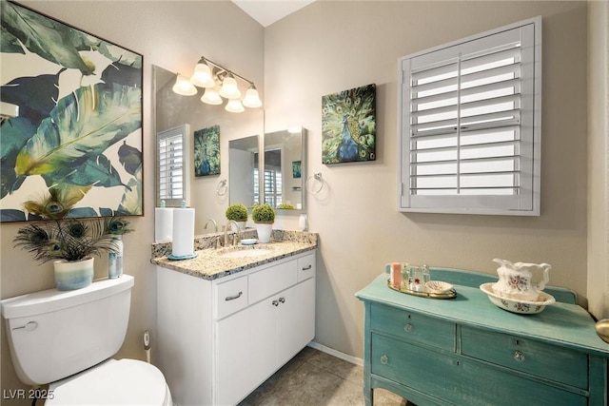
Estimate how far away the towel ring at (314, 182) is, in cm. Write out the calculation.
Endpoints: (315, 172), (315, 195)
Actual size: about 18.6 cm
Size in the image = 195 - 172 = 23 px
Focal length: about 260 px
Depth = focal length * actual size / size in the image = 260 * 18.6 / 23 = 210.3 cm
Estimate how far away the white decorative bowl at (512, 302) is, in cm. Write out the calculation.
Endpoints: (479, 288), (555, 301)
Actual size: about 35.9 cm
Size in the image = sqrt((555 - 479)^2 + (301 - 288)^2) = 77 px
Depth = focal length * actual size / size in the image = 260 * 35.9 / 77 = 121.2 cm
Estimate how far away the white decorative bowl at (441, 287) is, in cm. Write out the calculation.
Endpoints: (425, 285), (453, 288)
Actual size: about 16.1 cm
Size in the image = sqrt((453 - 425)^2 + (288 - 285)^2) = 28 px
Depth = focal length * actual size / size in the image = 260 * 16.1 / 28 = 149.5 cm
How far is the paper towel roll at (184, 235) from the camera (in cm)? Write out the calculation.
Endpoints: (183, 208), (182, 257)
Actual size: about 30.1 cm
Size in the image = sqrt((183 - 182)^2 + (257 - 208)^2) = 49 px
Depth = focal length * actual size / size in the image = 260 * 30.1 / 49 = 159.7 cm
